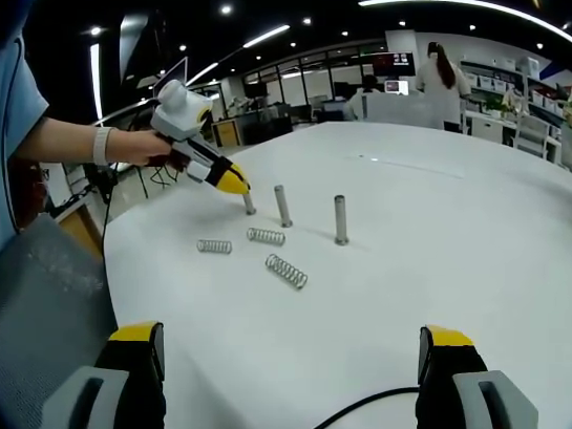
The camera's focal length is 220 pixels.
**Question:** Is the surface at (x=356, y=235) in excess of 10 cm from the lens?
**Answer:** yes

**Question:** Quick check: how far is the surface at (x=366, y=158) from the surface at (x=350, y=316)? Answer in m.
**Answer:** 0.43 m

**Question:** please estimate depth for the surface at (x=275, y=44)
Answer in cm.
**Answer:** 474 cm

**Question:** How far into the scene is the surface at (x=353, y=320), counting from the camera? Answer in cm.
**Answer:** 16 cm

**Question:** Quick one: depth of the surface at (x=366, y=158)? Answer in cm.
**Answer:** 51 cm

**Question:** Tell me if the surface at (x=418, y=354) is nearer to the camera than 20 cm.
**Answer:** yes

